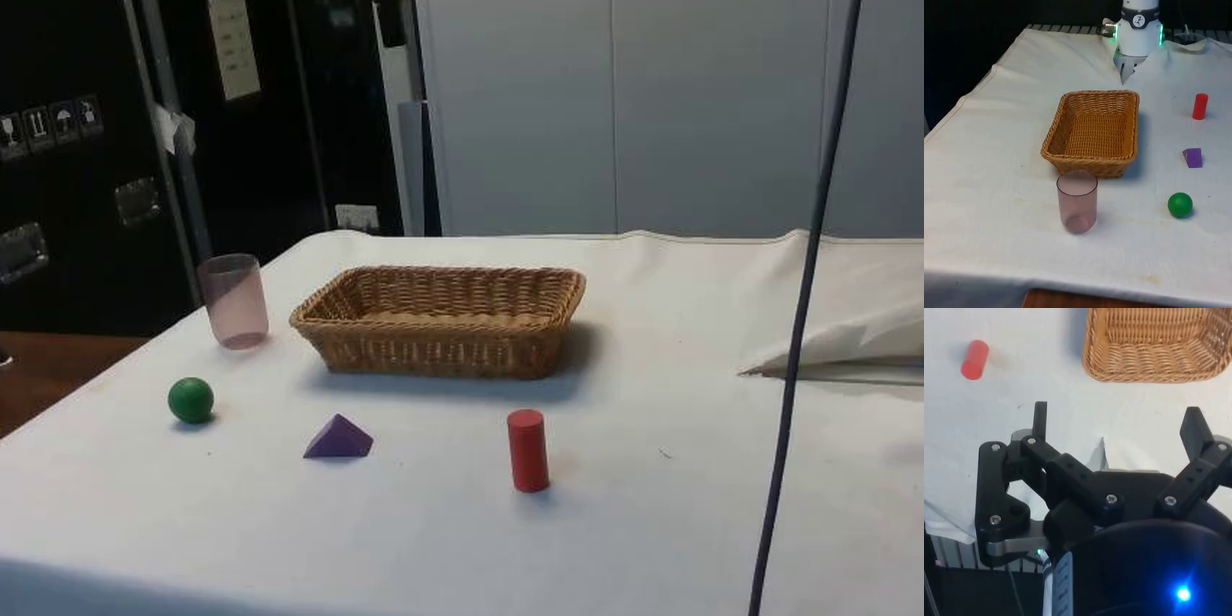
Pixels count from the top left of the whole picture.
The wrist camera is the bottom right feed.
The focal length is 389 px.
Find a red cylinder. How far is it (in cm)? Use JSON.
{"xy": [975, 358], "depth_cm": 53.7}
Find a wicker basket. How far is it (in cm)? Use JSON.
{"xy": [1159, 353], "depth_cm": 54.6}
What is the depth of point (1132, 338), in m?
0.545
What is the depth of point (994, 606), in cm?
105.2
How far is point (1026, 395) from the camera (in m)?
0.640
